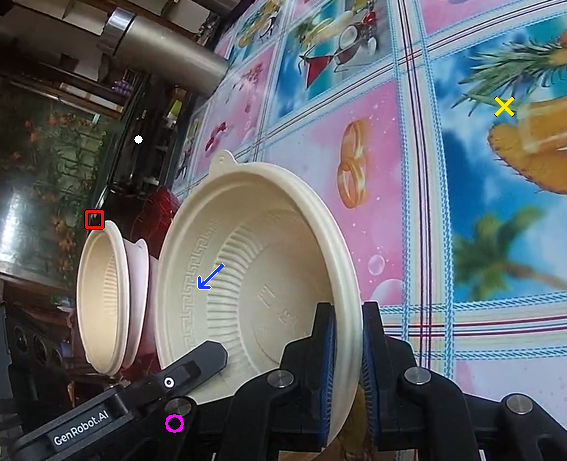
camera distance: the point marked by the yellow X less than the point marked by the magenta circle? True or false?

False.

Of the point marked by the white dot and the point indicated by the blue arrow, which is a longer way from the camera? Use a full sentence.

Of the two, the point marked by the white dot and the point indicated by the blue arrow, the farther is the point marked by the white dot.

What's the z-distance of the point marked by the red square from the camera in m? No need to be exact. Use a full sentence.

The photo places the point marked by the red square at a depth of 2.1 m.

